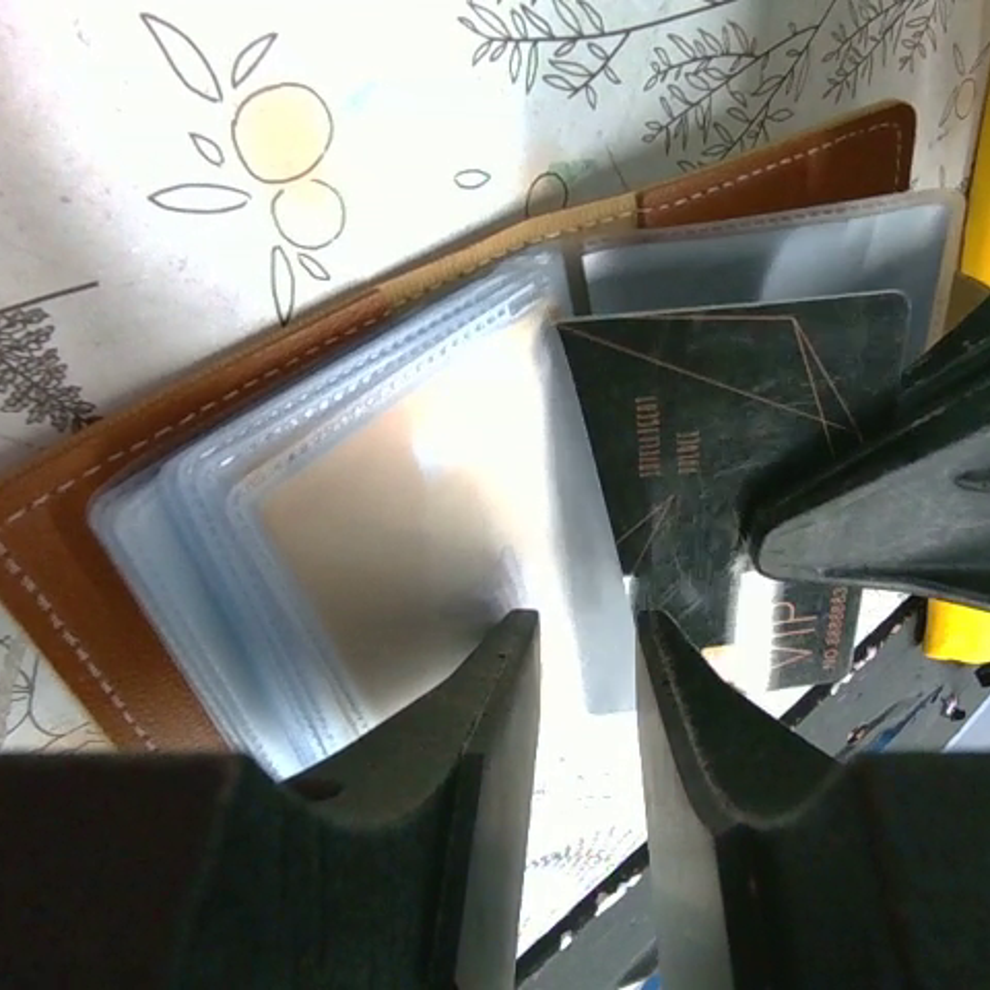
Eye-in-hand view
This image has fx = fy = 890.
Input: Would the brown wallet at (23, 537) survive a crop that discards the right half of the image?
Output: yes
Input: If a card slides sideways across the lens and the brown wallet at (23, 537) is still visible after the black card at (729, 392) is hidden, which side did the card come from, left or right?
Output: right
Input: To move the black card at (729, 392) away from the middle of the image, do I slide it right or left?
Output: right
